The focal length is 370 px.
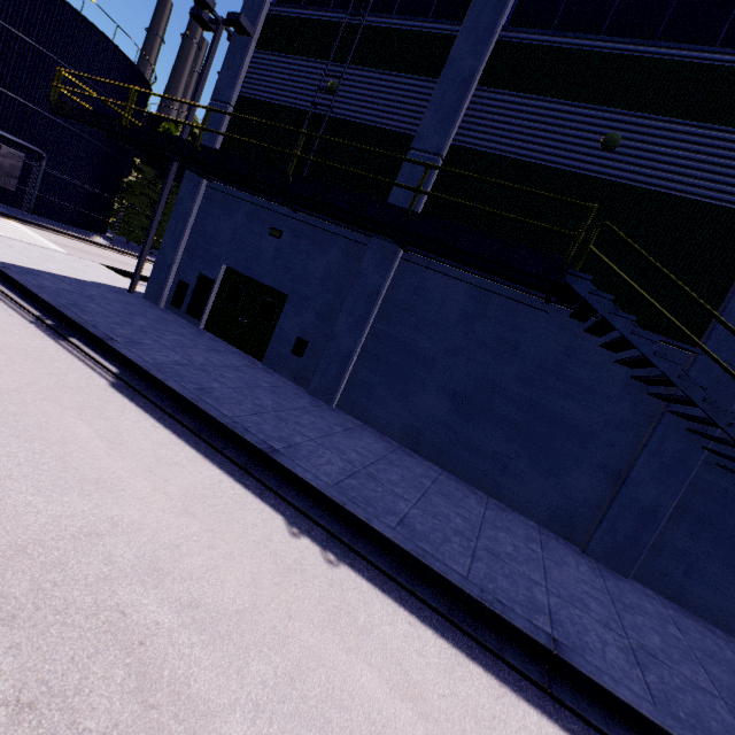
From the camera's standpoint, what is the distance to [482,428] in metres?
9.30

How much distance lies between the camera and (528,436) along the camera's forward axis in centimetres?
889

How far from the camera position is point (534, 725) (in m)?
3.87

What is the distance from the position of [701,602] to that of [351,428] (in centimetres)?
824

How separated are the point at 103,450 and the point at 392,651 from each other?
4.52 m

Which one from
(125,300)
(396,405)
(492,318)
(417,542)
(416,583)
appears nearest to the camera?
(416,583)

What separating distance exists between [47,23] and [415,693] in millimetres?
34224

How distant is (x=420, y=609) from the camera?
479 centimetres

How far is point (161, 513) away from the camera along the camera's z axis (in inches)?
176

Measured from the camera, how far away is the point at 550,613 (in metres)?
5.46

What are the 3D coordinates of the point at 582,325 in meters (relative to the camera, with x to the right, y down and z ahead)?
(4.99, -0.97, 8.52)

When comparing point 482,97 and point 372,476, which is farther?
point 482,97

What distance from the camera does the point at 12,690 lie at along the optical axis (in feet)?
8.02

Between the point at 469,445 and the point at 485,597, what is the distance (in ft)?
15.0

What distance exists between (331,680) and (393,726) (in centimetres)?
65

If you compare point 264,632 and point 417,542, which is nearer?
point 264,632

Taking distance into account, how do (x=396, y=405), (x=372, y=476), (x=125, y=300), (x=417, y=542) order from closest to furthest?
1. (x=417, y=542)
2. (x=372, y=476)
3. (x=396, y=405)
4. (x=125, y=300)

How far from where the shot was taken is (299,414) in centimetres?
903

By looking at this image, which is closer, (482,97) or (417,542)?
(417,542)

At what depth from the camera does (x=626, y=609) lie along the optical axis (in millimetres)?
6602

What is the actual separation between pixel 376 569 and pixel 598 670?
3040 mm

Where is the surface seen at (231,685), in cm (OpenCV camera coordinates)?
(-112, 262, 303)

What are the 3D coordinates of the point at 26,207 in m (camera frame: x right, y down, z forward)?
(-21.66, -10.19, 23.38)
